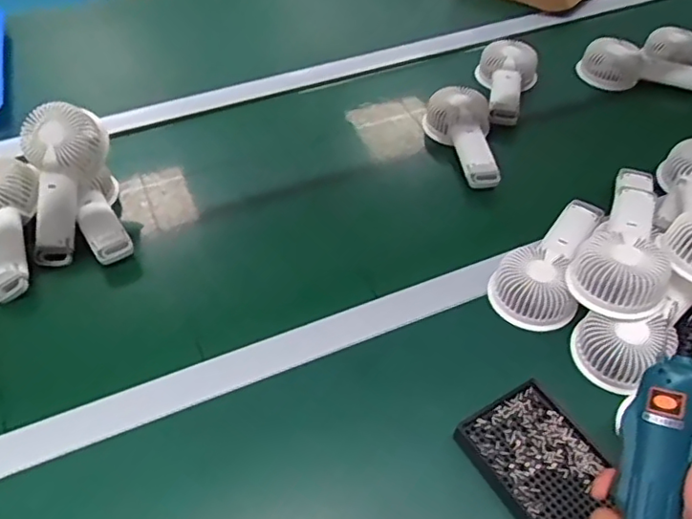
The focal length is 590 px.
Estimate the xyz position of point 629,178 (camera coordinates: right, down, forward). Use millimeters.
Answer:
(320, -91, 663)

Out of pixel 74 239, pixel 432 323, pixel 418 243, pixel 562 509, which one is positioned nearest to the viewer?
pixel 562 509

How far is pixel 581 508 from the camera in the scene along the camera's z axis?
1.466 ft

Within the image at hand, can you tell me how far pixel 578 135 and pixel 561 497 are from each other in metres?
0.631

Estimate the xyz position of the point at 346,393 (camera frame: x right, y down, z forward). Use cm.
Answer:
(0.1, 12.1, 52.6)

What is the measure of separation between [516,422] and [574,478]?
0.202ft

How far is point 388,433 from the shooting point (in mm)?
507

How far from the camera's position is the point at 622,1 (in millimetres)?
1037

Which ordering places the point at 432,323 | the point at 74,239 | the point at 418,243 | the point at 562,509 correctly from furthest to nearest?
the point at 418,243, the point at 74,239, the point at 432,323, the point at 562,509

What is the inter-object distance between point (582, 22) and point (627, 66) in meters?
0.189

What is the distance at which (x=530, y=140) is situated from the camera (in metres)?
0.795

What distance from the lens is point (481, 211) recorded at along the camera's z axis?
29.96 inches

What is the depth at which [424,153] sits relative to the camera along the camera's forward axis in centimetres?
79.4

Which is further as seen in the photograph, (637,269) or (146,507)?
(637,269)

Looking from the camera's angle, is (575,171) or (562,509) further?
(575,171)

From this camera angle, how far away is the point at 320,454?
492mm

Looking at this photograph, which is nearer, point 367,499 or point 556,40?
point 367,499

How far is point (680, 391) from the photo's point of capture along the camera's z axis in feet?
1.194

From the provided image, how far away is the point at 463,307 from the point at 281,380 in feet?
0.647

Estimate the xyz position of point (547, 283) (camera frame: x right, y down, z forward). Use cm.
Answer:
(19.6, 2.3, 56.8)

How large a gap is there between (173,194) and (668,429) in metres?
0.583

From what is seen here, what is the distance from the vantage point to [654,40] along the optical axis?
874mm

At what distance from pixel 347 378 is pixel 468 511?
0.152 meters
